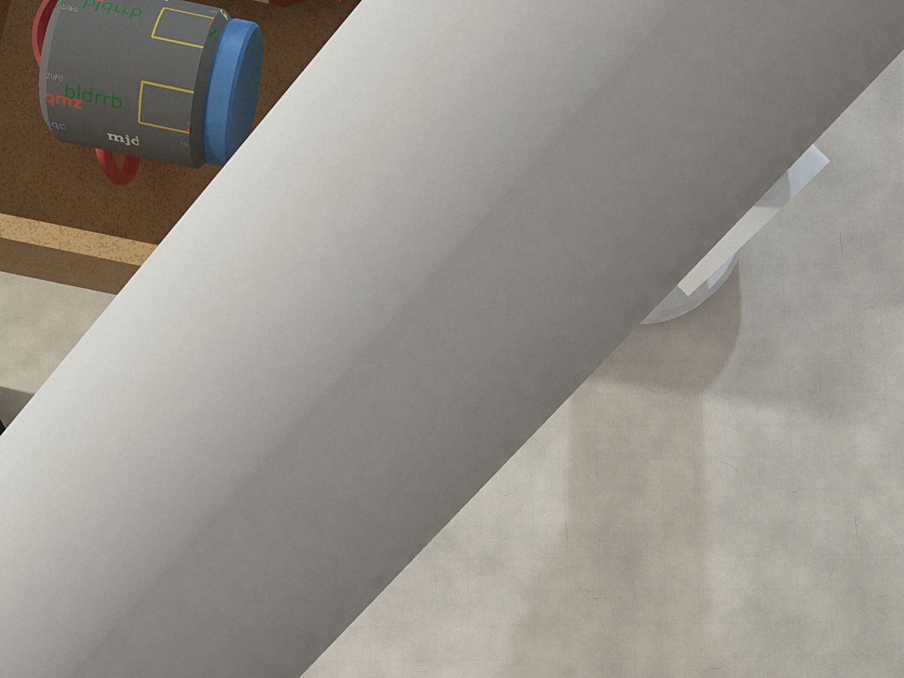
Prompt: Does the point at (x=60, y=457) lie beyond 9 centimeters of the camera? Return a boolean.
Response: true

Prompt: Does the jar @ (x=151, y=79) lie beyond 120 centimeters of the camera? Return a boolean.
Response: false

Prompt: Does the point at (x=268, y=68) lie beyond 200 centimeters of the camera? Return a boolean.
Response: false

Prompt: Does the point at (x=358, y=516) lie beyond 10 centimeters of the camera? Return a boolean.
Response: true

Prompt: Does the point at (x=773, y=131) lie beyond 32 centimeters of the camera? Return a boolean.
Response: false

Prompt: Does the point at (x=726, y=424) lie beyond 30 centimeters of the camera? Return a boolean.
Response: true

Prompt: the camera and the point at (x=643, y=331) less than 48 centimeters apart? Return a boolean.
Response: false

